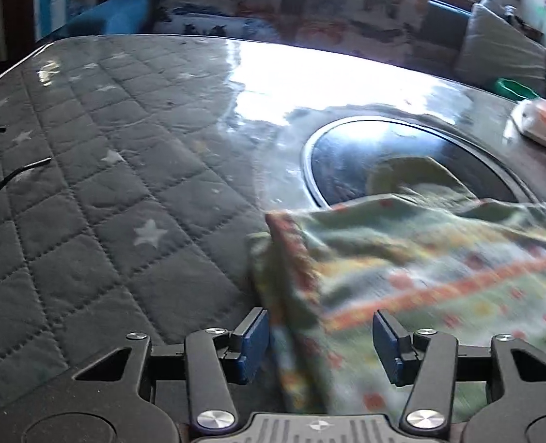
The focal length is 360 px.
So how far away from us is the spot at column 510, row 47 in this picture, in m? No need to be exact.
Somewhere near 1.54 m.
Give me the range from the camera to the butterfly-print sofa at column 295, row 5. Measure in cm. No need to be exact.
I'd estimate 159 cm.
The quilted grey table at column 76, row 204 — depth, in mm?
243 mm, roughly.
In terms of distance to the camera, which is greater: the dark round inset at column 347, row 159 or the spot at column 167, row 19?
That would be the spot at column 167, row 19.
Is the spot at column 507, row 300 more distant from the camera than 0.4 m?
No
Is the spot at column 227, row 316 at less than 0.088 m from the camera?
No
